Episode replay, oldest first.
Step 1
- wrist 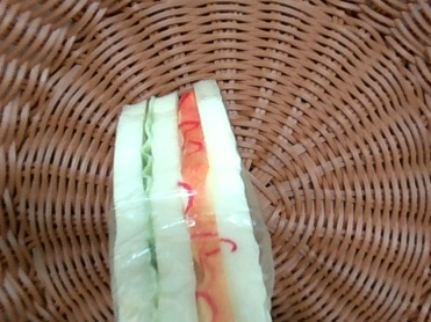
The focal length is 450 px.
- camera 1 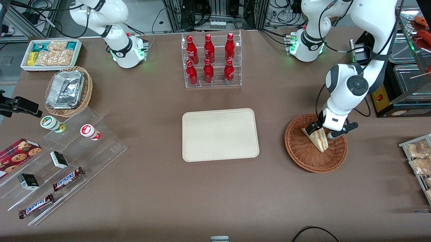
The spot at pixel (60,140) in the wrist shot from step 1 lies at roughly 23 centimeters from the camera.
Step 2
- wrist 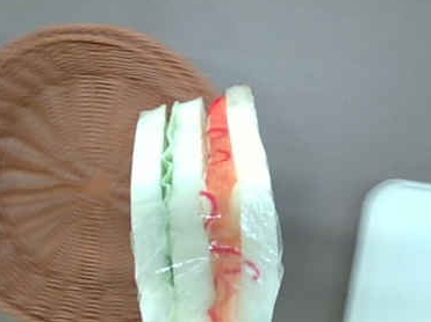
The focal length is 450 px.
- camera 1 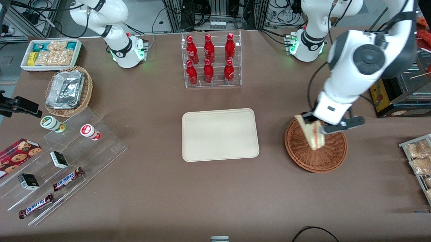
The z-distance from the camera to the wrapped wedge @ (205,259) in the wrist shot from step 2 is 13 centimeters.
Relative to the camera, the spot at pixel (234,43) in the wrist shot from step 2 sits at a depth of 45 centimeters.
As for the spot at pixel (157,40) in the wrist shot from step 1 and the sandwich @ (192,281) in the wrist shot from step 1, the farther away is the spot at pixel (157,40) in the wrist shot from step 1.
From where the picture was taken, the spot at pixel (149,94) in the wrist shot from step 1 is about 23 centimeters away.
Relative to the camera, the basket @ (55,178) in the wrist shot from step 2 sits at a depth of 46 centimeters.
